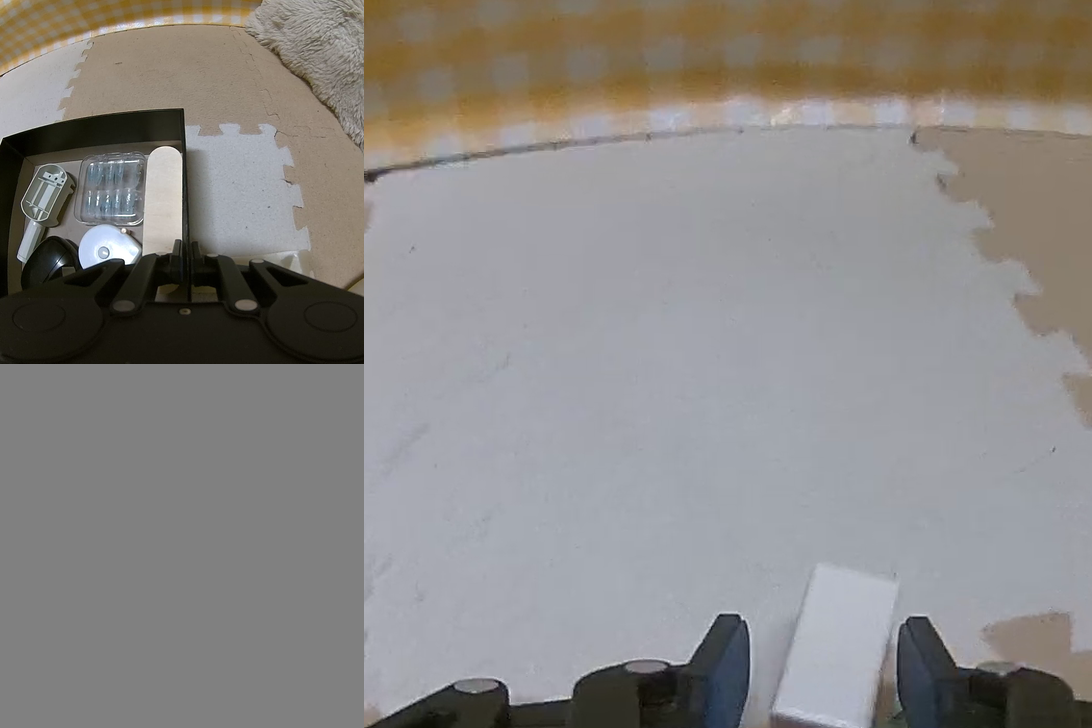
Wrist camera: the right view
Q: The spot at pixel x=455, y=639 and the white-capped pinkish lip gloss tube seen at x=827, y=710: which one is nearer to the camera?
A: white-capped pinkish lip gloss tube seen at x=827, y=710
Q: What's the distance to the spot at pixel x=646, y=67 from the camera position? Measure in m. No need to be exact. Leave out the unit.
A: 0.38
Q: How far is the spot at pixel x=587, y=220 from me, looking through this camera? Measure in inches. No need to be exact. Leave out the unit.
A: 13
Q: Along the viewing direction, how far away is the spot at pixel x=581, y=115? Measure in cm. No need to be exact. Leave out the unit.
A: 39
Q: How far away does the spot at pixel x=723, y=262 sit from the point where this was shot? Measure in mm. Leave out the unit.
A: 312
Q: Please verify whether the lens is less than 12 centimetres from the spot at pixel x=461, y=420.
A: Nope.
